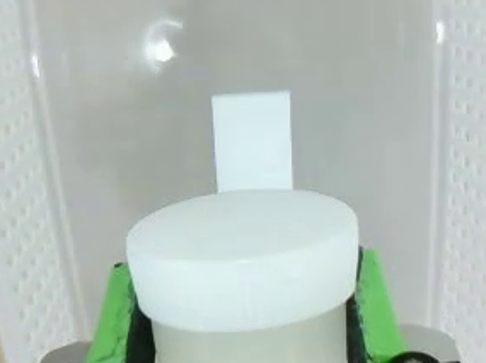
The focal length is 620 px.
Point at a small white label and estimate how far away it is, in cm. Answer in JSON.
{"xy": [249, 142], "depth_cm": 28.4}
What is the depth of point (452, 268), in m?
0.295
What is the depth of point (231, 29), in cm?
27.0
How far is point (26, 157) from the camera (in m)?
0.259
